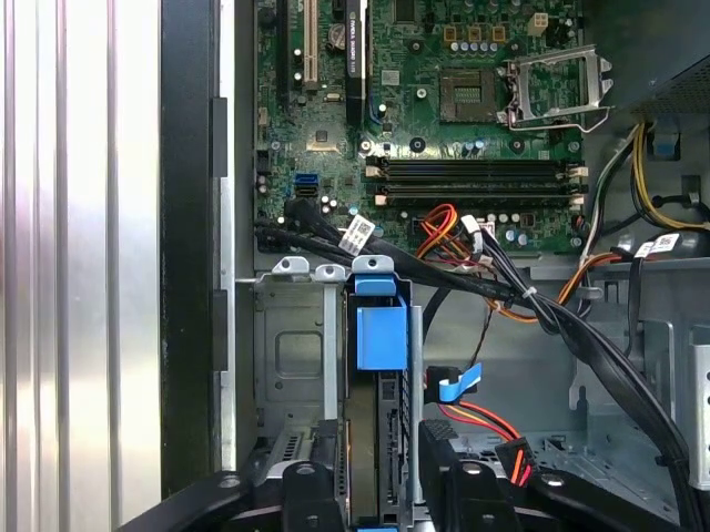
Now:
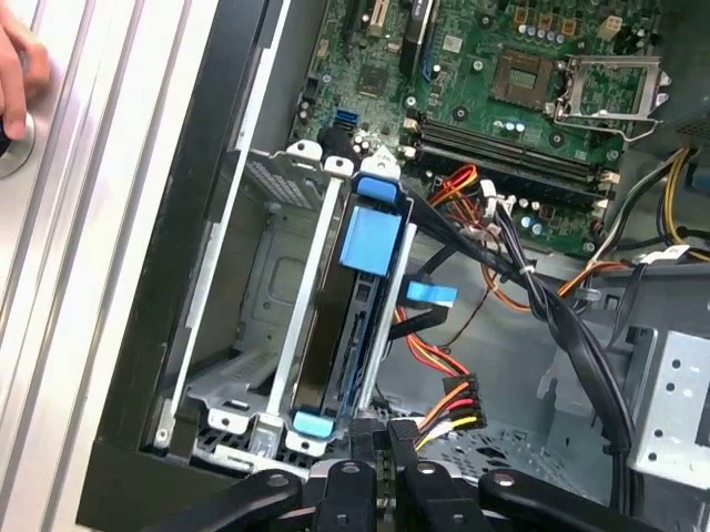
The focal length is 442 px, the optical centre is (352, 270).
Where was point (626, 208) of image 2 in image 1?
[601, 195]
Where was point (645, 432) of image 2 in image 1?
[699, 450]
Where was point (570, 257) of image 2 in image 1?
[560, 255]
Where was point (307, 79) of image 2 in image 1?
[256, 151]
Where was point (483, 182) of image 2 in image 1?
[463, 218]
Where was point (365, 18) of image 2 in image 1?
[297, 76]
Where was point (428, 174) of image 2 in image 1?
[404, 215]
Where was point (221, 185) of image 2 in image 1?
[217, 329]
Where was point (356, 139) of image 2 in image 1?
[322, 199]
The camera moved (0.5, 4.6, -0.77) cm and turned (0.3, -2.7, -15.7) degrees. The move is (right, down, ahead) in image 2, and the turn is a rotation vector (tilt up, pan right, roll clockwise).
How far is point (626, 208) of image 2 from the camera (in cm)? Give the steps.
Same point in image 1: (601, 195)
Lens distortion: small
Without the rotation = (601, 195) rotated by (-0.3, 2.7, 15.7) degrees = (640, 270)
Shift in y = 270 - 208 = 62 px
Pixels from centre = 270 - 270 = 0 px
Depth = (focal length · move down - pixels from centre · move ahead) / shift = (442 · 4.6 - 0 · (-0.77)) / 62 = (2033.2 - 0) / 62 = 2033.2 / 62 = 32.8 cm
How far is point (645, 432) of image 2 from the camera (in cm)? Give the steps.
Same point in image 1: (699, 450)
Lens distortion: small
Without the rotation = (699, 450) rotated by (-0.3, 2.7, 15.7) degrees = (669, 553)
Shift in y = 553 - 432 = 121 px
Pixels from centre = 553 - 270 = 283 px
Depth = (focal length · move down - pixels from centre · move ahead) / shift = (442 · 4.6 - 283 · (-0.77)) / 121 = (2033.2 - (-217.91)) / 121 = 2251.11 / 121 = 18.6 cm
